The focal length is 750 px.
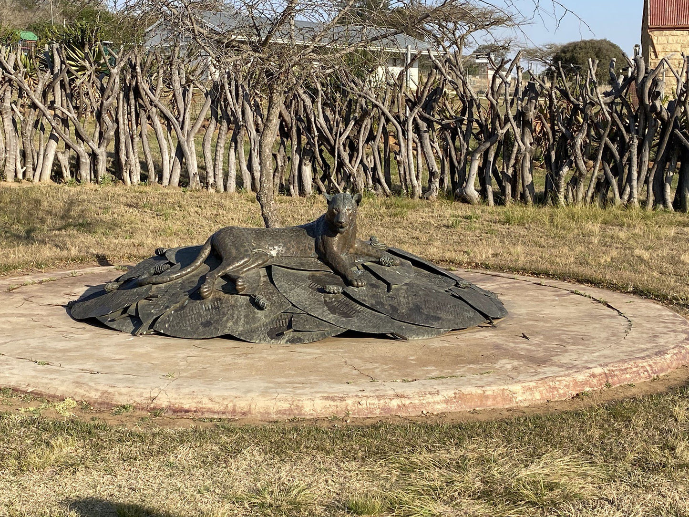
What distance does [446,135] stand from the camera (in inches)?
482

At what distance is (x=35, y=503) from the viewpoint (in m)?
2.96

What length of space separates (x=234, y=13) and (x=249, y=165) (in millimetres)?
7206

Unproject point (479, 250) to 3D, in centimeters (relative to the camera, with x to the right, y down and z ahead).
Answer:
(164, -10, 911)

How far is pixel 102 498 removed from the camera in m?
3.01

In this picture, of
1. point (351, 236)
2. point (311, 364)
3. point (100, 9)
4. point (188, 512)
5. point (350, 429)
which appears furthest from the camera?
point (100, 9)

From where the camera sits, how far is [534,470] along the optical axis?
3307 millimetres

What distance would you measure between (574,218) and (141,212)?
20.4 feet

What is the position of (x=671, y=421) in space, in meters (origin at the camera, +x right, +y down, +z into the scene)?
(1.73, 0.86, 3.99)

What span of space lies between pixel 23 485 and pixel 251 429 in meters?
1.06

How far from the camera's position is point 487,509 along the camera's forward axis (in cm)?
302

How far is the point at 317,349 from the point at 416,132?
817cm

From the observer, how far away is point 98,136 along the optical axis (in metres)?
12.4

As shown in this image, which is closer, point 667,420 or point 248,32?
point 667,420

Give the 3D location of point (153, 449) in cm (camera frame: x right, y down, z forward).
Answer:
(-88, 88, 346)

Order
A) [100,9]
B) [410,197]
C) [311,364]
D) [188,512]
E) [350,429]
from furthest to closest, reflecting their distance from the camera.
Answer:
1. [410,197]
2. [100,9]
3. [311,364]
4. [350,429]
5. [188,512]

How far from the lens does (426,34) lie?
245 inches

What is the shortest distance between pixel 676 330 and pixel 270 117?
3771 millimetres

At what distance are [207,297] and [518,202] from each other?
785 cm

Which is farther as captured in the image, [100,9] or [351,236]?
[100,9]

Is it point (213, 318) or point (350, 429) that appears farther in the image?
point (213, 318)

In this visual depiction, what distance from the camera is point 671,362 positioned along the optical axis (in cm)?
491

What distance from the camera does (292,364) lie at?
179 inches
